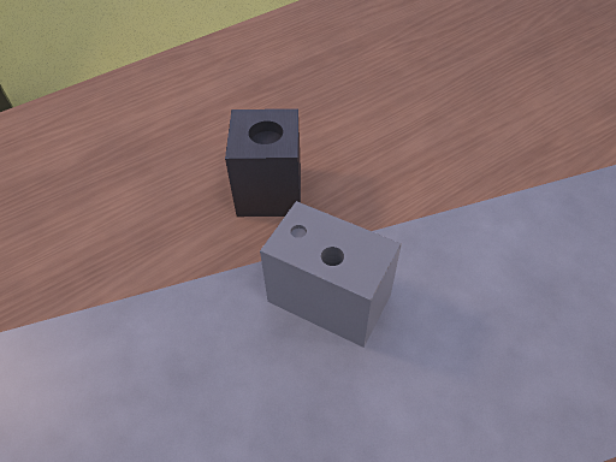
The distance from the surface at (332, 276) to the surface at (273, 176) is 12.7 cm.
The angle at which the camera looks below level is 52°.
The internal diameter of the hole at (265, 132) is 3.0 cm.
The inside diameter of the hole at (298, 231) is 1.2 cm.
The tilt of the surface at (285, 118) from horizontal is 1°.
